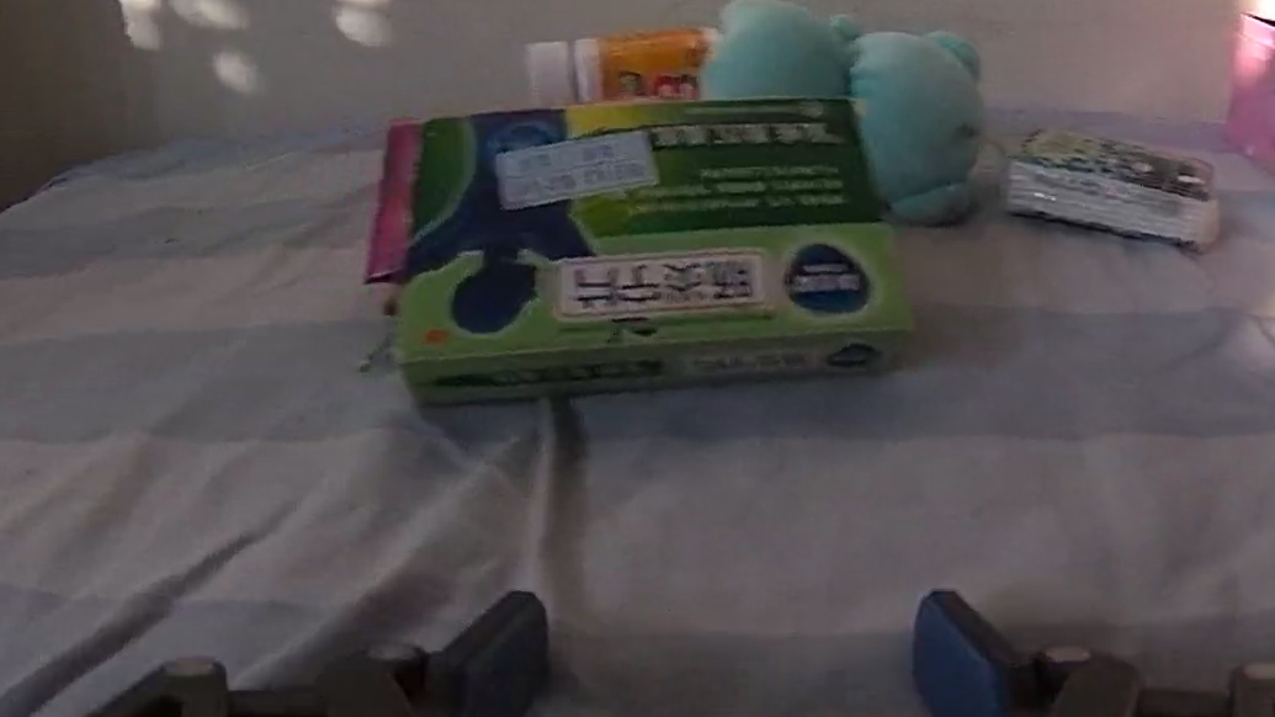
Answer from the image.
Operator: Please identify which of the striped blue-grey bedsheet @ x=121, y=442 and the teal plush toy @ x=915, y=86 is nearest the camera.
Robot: the striped blue-grey bedsheet
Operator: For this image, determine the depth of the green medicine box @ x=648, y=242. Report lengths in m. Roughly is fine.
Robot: 0.23 meters
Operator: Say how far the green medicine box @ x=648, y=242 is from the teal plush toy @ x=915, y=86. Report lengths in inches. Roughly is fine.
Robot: 6 inches
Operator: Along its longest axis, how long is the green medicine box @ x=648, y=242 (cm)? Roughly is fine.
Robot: 13 centimeters
